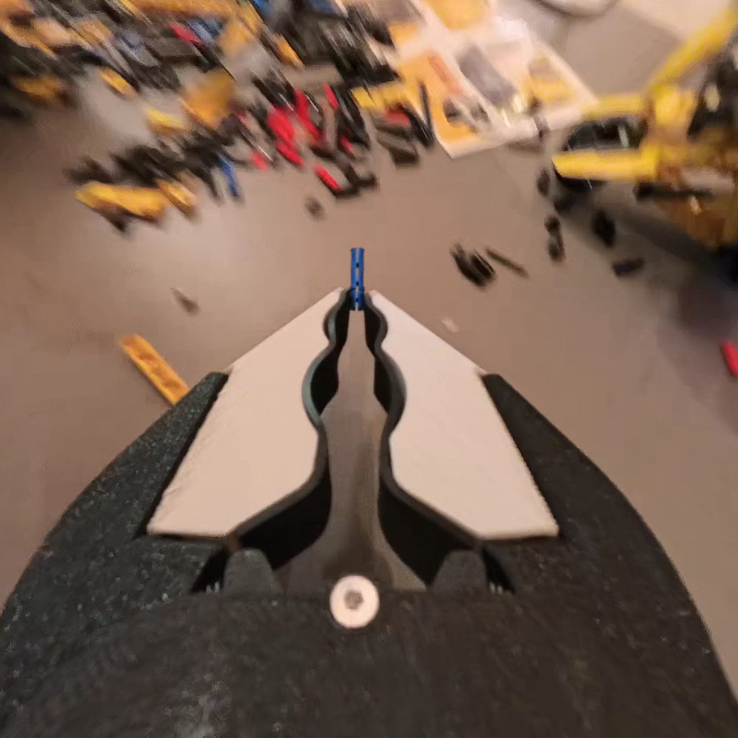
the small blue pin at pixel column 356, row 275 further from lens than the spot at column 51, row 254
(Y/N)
N
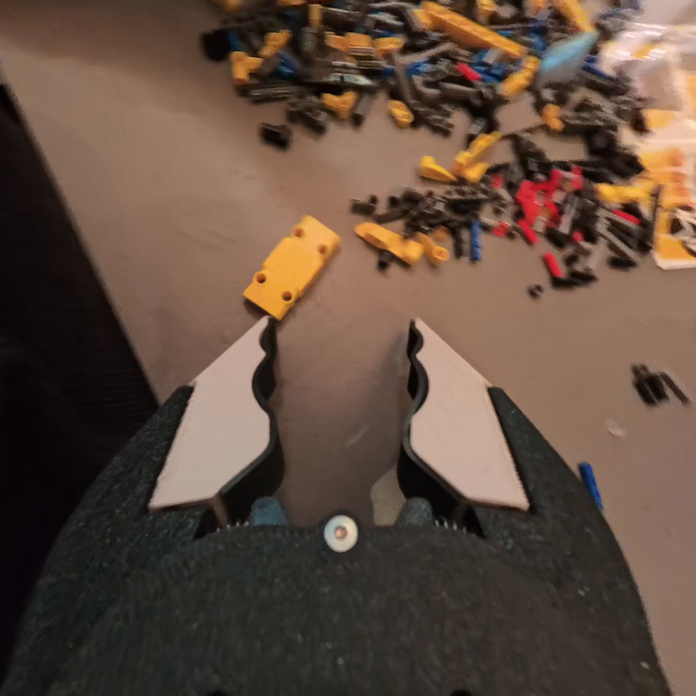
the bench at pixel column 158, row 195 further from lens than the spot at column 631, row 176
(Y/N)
N
